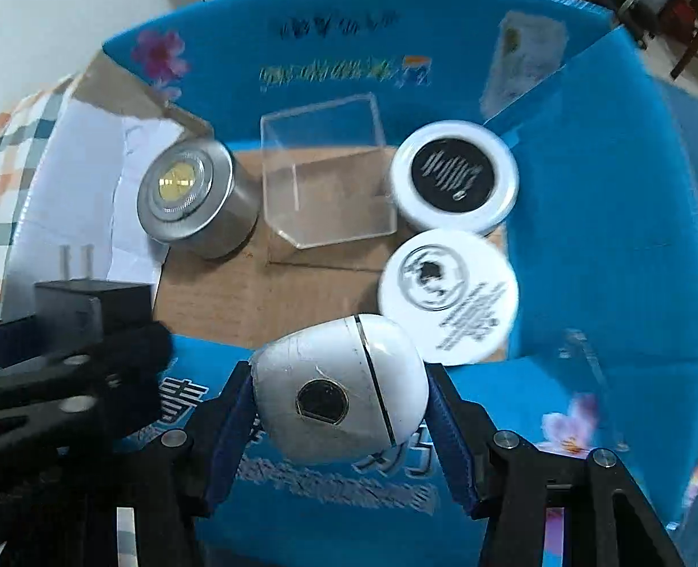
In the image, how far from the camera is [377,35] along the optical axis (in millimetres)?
155

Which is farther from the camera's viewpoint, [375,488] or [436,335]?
[436,335]

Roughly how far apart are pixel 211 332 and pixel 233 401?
13.5cm

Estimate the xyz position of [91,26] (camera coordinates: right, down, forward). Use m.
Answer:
(-0.550, -0.555, 0.448)

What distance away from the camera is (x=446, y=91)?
17.8 centimetres

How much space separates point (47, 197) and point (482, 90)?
10.45 inches

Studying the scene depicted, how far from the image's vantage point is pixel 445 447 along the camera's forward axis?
3.37 inches

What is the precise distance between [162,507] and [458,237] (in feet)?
0.516

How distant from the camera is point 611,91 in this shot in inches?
4.66

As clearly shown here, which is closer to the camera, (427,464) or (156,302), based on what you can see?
(427,464)

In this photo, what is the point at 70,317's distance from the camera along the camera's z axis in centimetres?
9.0

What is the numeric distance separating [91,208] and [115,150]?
4.4 centimetres

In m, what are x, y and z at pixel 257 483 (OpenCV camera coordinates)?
(-0.034, 0.077, 0.116)

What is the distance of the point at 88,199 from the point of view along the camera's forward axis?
17.8cm

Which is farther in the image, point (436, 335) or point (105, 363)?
point (436, 335)

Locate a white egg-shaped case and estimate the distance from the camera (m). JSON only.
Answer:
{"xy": [338, 396], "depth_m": 0.093}

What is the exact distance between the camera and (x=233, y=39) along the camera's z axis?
0.161 metres

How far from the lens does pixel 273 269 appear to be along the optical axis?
0.715 ft
